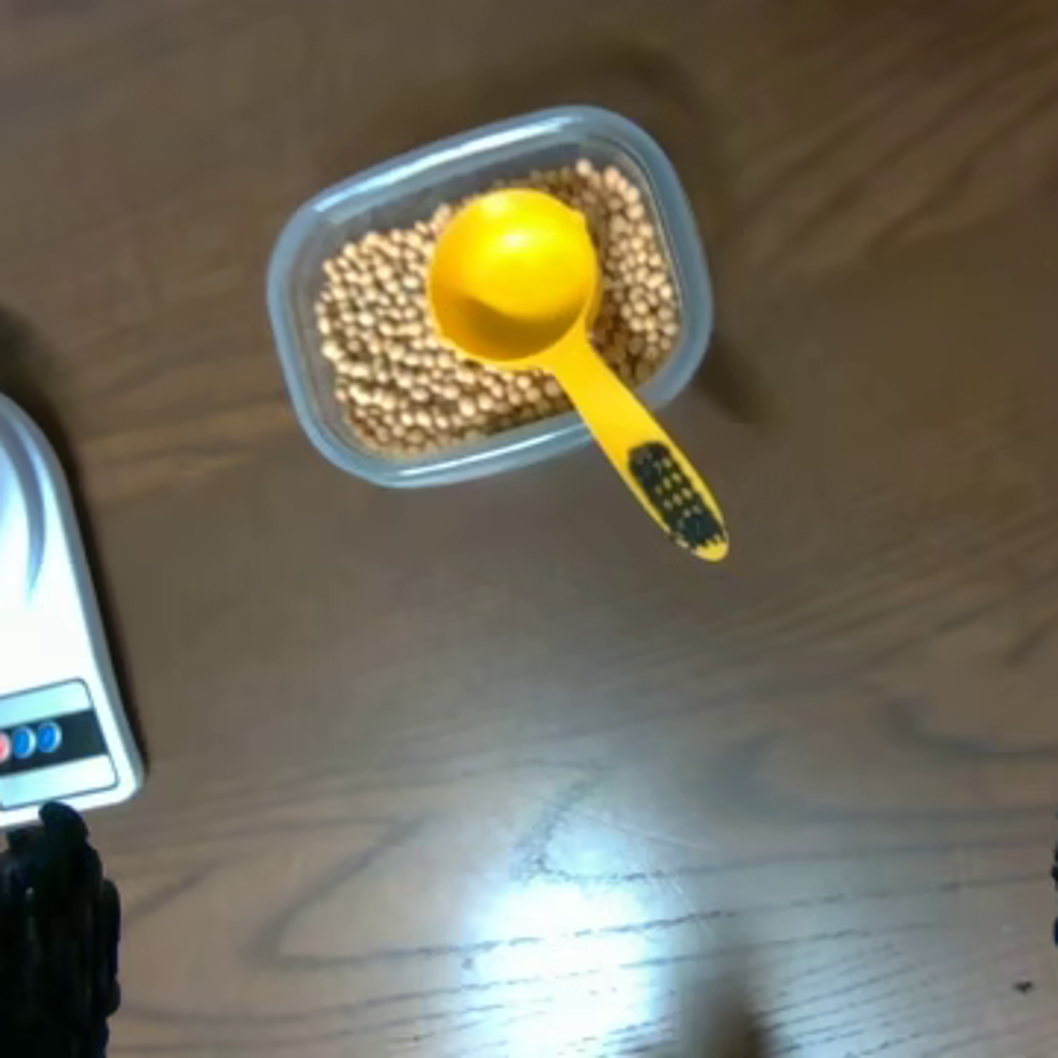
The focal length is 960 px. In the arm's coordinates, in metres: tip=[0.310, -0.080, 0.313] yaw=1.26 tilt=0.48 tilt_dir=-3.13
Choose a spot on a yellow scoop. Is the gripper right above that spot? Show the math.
Yellow scoop: at (512, 289)
Going straight down, the gripper lands at: (669, 624)
Gap right in the image ~ -0.058 m
Gap up in the image ~ 0.131 m
Image right, in the arm's axes = (cos(yaw), sin(yaw)) = (cos(1.26), sin(1.26)) = (0.306, 0.952)
Image up, in the arm's axes = (-sin(yaw), cos(yaw)) = (-0.952, 0.306)
Move = gap right * image right + gap up * image up = -0.058 * (0.306, 0.952) + 0.131 * (-0.952, 0.306) = (-0.142, -0.015) m
New position = tip + move = (0.310, -0.080) + (-0.142, -0.015) = (0.168, -0.095) m
Length of the move = sqrt((-0.142)**2 + (-0.015)**2) = 0.143 m
Lined up (within 0.02 m)? 0.143 >= 0.02, so no
